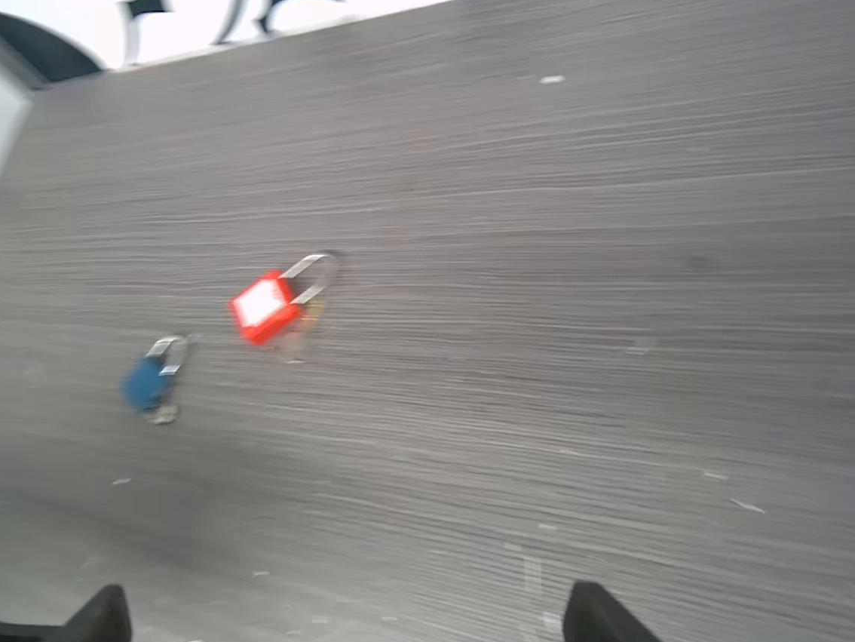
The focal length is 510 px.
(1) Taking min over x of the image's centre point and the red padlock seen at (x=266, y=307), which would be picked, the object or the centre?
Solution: the object
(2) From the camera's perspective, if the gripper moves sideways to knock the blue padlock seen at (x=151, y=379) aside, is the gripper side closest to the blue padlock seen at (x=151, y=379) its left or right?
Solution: left
